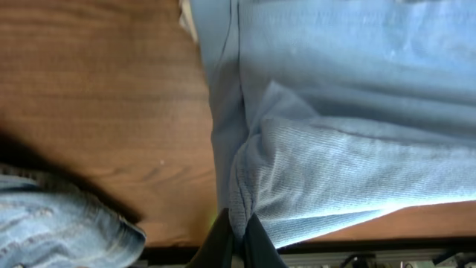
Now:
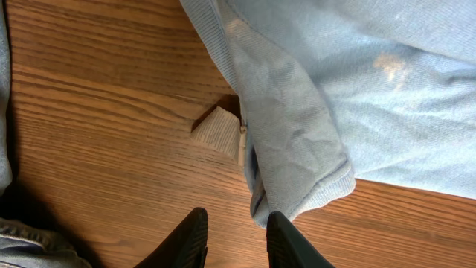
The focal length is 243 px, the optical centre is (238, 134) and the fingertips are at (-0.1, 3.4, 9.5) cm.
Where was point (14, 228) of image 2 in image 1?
[1, 168]
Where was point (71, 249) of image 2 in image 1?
[71, 184]
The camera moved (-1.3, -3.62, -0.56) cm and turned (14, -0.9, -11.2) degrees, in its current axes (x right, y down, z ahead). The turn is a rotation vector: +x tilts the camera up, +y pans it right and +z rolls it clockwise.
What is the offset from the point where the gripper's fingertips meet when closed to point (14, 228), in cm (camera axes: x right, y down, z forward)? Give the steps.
In image 1: (1, 168)
Lens distortion: small
With the camera's turn undone = (1, 168) rotated by (-14, 0.9, 11.2) degrees = (-9, 181)
Parallax in y = 181 - 228 = -47 px
Pixels from centre = 181 - 134 = 47 px
Depth = (focal length * move down - pixels from centre * move ahead) / parallax = (243 * (-3.62) - 47 * (-0.56)) / (-47) = (-879.66 - (-26.32)) / (-47) = -853.34 / (-47) = 18.2 cm
Right of the camera: about -17.0 cm
Down from the camera: about 7.2 cm
Offset = (right, down, depth) - fingertips = (-17.0, 7.2, 18.2) - (-0.1, 3.4, 9.5) = (-16.9, 3.8, 8.7) cm
Is that point where the fingertips would close? no
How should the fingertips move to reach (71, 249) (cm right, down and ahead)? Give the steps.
In image 1: (71, 184)
Lens distortion: small
With the camera's turn undone = (71, 184) rotated by (-14, 0.9, 11.2) degrees = (53, 213)
Parallax in y = 213 - 249 = -36 px
Pixels from centre = 213 - 134 = 79 px
Depth = (focal length * move down - pixels from centre * move ahead) / parallax = (243 * (-3.62) - 79 * (-0.56)) / (-36) = (-879.66 - (-44.24)) / (-36) = -835.42 / (-36) = 23.2 cm
Right of the camera: about -16.2 cm
Down from the camera: about 11.1 cm
Offset = (right, down, depth) - fingertips = (-16.2, 11.1, 23.2) - (-0.1, 3.4, 9.5) = (-16.1, 7.7, 13.7) cm
Is that point where the fingertips would close? no
